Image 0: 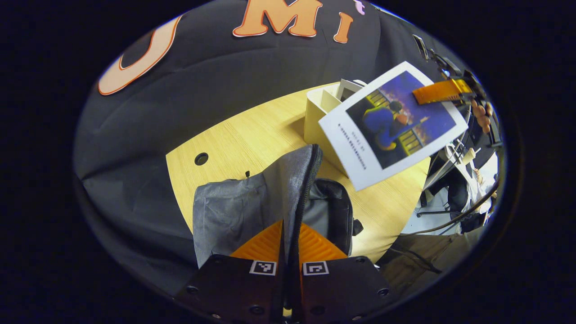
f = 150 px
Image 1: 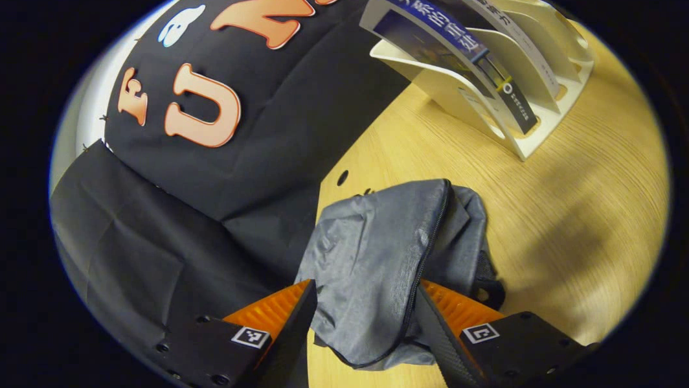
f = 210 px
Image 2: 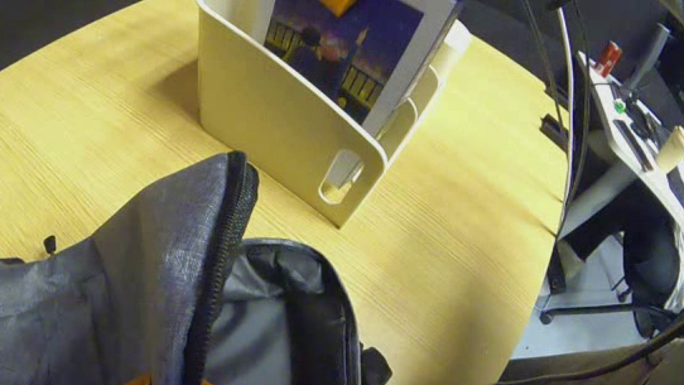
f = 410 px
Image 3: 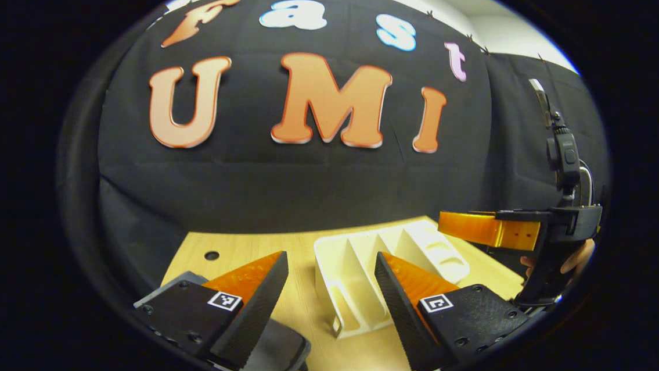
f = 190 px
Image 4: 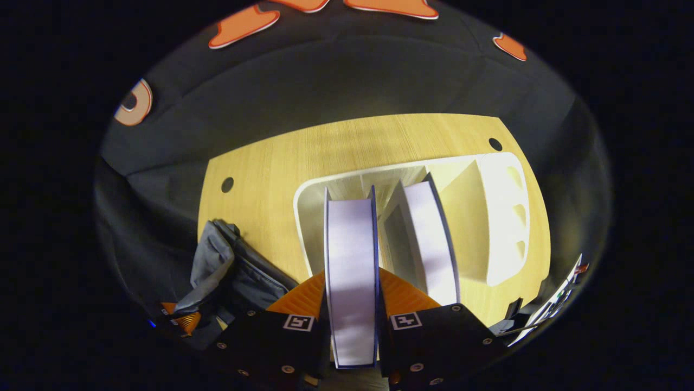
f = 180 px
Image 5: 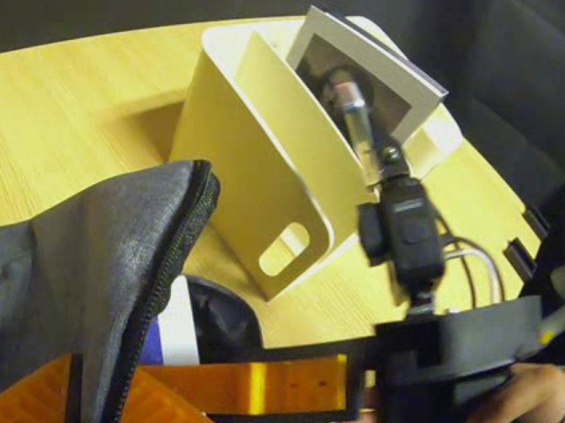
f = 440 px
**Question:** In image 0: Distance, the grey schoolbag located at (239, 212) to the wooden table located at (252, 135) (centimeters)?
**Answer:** ~31.2 centimetres

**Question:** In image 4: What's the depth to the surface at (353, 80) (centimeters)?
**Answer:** ~26.9 centimetres

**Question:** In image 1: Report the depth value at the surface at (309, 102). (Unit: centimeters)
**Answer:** ~55.8 centimetres

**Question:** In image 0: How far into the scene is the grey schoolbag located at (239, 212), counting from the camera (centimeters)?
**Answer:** ~30.6 centimetres

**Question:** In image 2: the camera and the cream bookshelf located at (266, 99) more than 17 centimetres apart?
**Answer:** Yes

